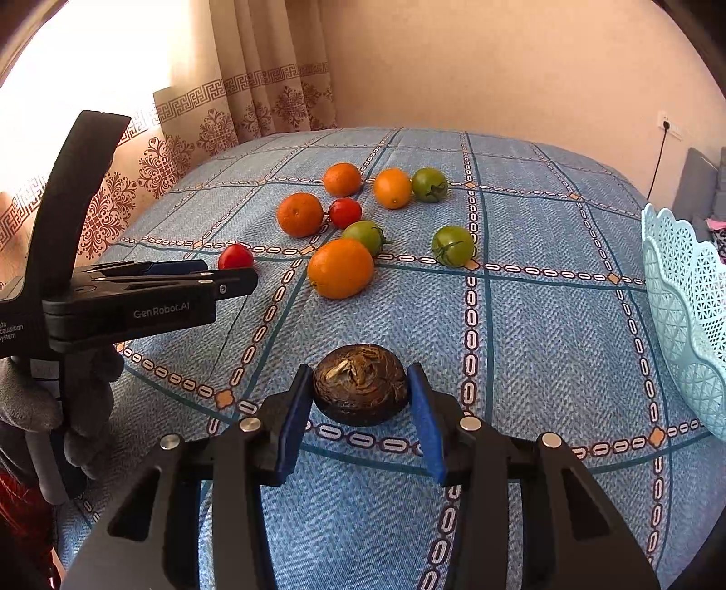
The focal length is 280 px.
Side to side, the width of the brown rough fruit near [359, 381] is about 3.7 cm.
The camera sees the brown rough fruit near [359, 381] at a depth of 10.4 cm.
